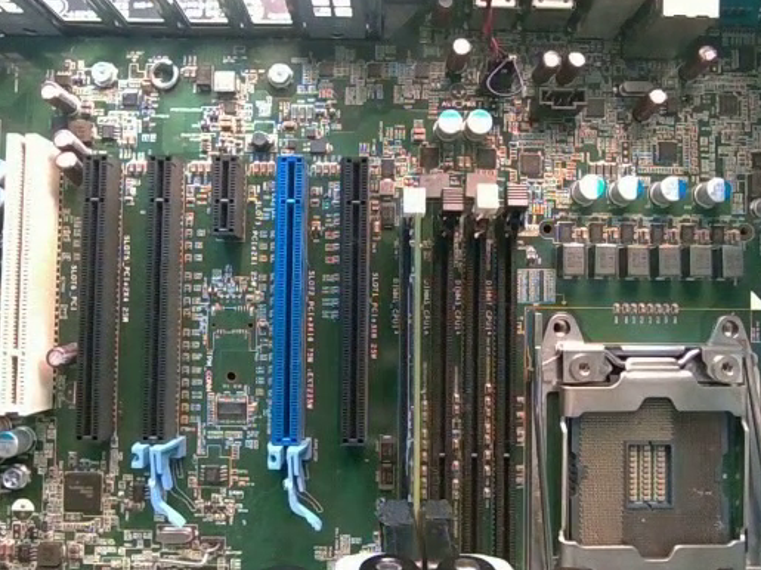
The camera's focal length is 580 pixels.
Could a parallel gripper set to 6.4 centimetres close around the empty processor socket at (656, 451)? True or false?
True.
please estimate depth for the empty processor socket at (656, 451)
Maybe 188 millimetres.
